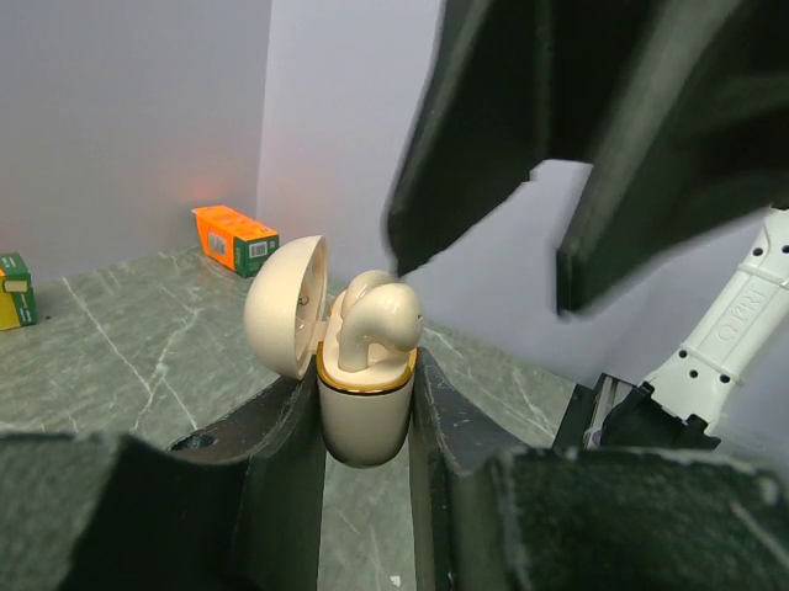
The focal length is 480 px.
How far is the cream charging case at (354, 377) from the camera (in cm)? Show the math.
True size ≈ 5.2 cm
Opposite edges: (263, 264), (404, 439)
Apparent size = √((404 - 263)² + (439 - 264)²) = 225 px
Distance = focal length · true size / apparent size = 480 · 5.2 / 225 = 11.1 cm
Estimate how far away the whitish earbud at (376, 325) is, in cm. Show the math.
True size ≈ 1.9 cm
Opposite edges: (339, 341), (421, 307)
Apparent size = √((421 - 339)² + (341 - 307)²) = 89 px
Distance = focal length · true size / apparent size = 480 · 1.9 / 89 = 10.2 cm
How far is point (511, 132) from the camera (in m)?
0.111
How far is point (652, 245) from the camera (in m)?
0.090
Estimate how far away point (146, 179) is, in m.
0.759
